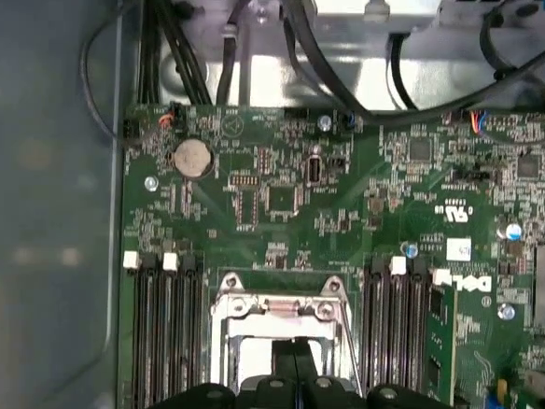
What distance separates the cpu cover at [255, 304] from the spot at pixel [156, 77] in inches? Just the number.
5.7
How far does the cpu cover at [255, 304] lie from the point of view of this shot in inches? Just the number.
7.8
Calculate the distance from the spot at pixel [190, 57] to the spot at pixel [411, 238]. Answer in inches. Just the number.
6.3
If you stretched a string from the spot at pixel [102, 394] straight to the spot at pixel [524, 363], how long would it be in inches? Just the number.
8.9
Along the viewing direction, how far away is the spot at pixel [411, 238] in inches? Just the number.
7.9
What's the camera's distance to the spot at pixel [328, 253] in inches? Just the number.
7.9
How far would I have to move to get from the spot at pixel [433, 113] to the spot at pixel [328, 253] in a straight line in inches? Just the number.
3.6
